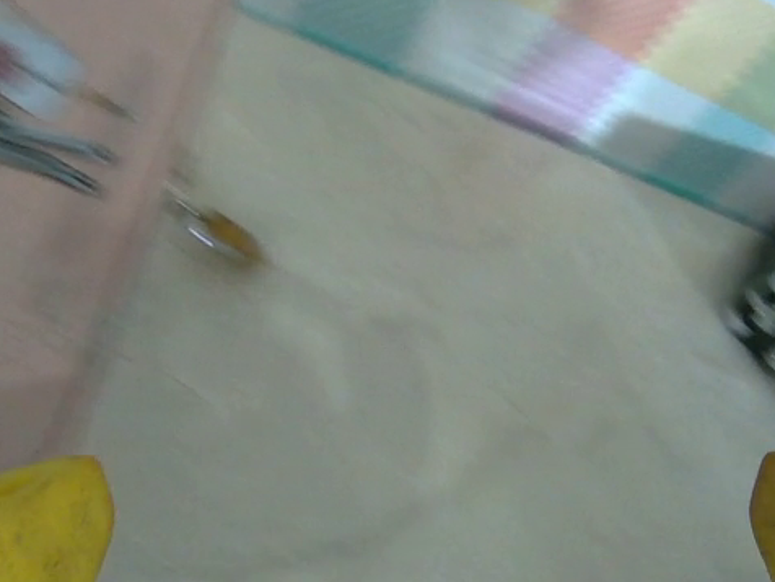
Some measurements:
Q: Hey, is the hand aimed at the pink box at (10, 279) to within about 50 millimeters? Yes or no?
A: no
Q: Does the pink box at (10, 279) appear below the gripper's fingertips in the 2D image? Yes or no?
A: no
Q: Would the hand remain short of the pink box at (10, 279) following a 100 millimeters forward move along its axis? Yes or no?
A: no
